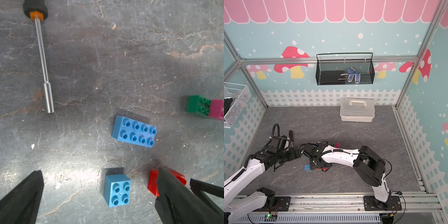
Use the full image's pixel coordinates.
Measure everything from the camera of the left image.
Input: What depth does the camera see the point at (82, 100) at? No need to be exact.
Output: Approximately 17 cm.
Input: What depth does the camera see the point at (195, 138) at? No need to be exact.
Output: Approximately 28 cm.
Input: What depth does the camera see the short pink brick at (221, 110) at? No need to be exact.
Output: Approximately 25 cm.
Input: What depth does the camera see the red brick at (152, 182) at? No need to be exact.
Output: Approximately 22 cm.
Input: What depth does the camera see the long green brick at (198, 106) at? No need to be exact.
Output: Approximately 25 cm.
